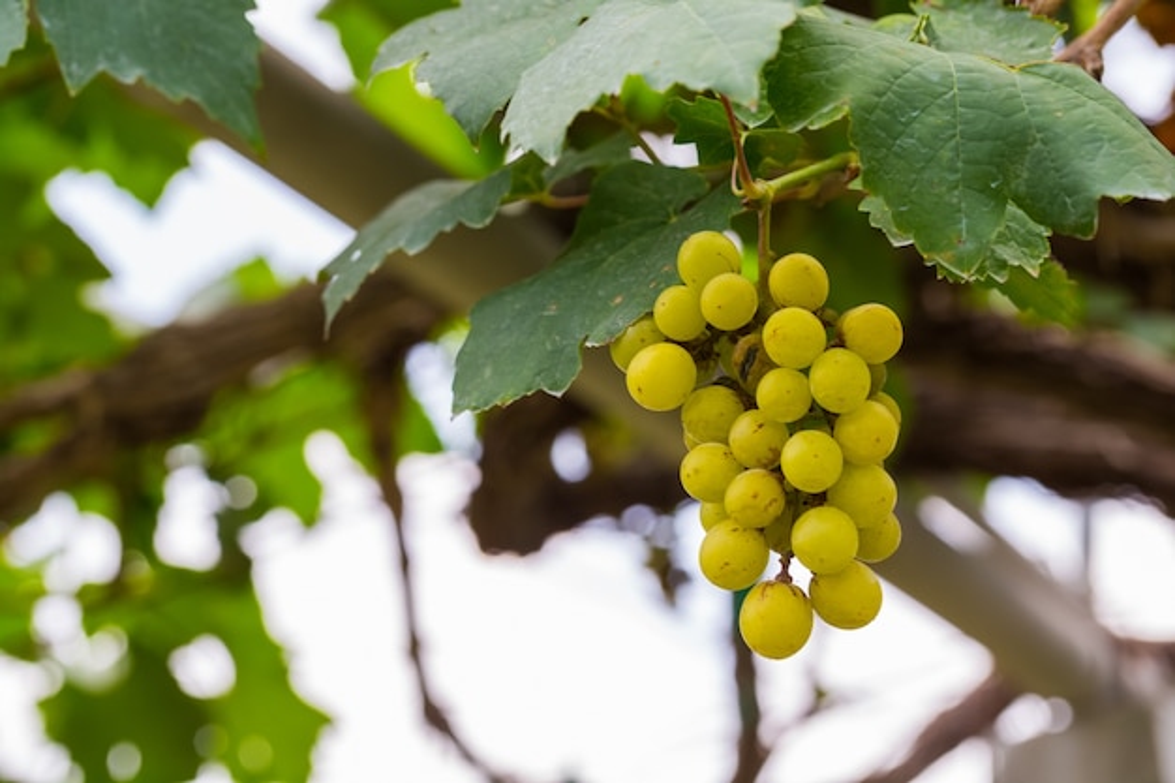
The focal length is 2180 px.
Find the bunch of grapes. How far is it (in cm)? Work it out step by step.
Pixel: (776, 434)
Endpoints: (716, 231), (836, 626)
Size in pixels = sqrt((836 - 716)**2 + (626 - 231)**2) = 413 px
Physical size ~ 10.1 cm
Distance = focal length * physical size / size in pixels = 2180 * 10.1 / 413 = 53.3 cm
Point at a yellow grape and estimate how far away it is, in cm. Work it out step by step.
Pixel: (776, 618)
Endpoints: (774, 581), (778, 658)
Size in pixels = sqrt((778 - 774)**2 + (658 - 581)**2) = 77 px
Physical size ~ 1.8 cm
Distance = focal length * physical size / size in pixels = 2180 * 1.8 / 77 = 51.0 cm
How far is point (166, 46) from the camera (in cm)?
61.7
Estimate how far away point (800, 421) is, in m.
0.542
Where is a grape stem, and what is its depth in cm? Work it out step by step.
Pixel: (740, 156)
Endpoints: (725, 96), (751, 199)
Size in pixels = sqrt((751 - 725)**2 + (199 - 96)**2) = 106 px
Physical size ~ 2.7 cm
Distance = focal length * physical size / size in pixels = 2180 * 2.7 / 106 = 55.5 cm
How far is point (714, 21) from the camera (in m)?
0.499
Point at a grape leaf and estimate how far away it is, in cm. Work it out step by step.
Pixel: (588, 282)
Endpoints: (457, 410), (701, 177)
Size in pixels = sqrt((701 - 457)**2 + (410 - 177)**2) = 337 px
Physical size ~ 9.0 cm
Distance = focal length * physical size / size in pixels = 2180 * 9.0 / 337 = 58.2 cm
